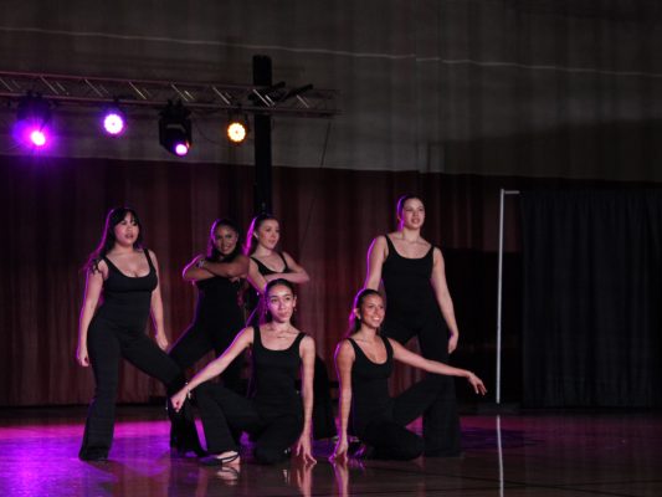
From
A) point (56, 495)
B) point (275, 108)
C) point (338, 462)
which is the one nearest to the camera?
point (56, 495)

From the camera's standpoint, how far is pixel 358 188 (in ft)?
40.0

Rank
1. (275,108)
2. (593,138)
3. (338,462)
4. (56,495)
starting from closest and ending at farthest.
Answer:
1. (56,495)
2. (338,462)
3. (275,108)
4. (593,138)

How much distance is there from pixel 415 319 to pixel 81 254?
5.35 metres

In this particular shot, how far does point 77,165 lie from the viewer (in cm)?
1129

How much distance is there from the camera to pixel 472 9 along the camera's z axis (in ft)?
40.9

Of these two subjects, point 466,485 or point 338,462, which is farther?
point 338,462

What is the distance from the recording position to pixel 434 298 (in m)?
6.83

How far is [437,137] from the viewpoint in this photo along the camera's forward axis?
12390 millimetres

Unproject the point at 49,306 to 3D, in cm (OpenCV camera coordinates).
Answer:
(-257, 53, 1119)

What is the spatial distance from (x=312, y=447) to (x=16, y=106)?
5.40 meters

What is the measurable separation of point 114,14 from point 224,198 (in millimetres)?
1982

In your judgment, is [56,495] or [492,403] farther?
[492,403]

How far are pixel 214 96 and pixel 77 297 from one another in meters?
2.26

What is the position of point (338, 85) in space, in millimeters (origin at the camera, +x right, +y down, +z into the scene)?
(73, -1609, 12078)

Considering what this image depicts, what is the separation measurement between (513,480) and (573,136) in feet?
26.1

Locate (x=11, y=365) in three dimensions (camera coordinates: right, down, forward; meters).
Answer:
(-2.87, 1.06, 11.06)

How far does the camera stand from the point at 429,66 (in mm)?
12351

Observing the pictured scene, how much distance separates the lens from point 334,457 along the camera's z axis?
6215mm

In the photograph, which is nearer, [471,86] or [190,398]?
[190,398]

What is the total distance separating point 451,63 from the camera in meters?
12.4

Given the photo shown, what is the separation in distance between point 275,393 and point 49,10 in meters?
6.08

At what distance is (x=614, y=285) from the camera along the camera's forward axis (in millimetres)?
11095
